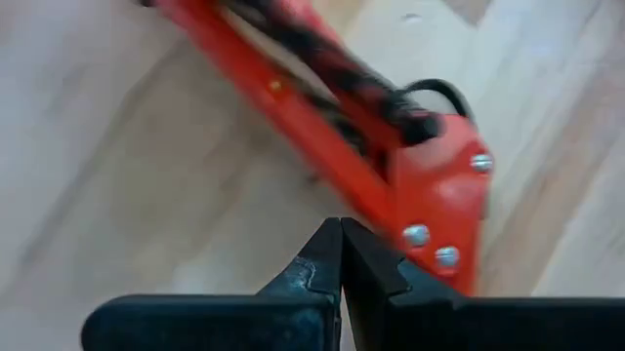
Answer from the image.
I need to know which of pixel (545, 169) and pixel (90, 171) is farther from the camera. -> Pixel (545, 169)
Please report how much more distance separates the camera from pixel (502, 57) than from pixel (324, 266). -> 6.7 centimeters
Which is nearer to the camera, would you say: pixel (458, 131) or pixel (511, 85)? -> Pixel (458, 131)
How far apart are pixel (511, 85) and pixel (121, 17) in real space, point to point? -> 15.6 centimeters
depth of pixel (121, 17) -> 10.8 centimeters
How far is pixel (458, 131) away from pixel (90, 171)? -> 12.5 centimeters
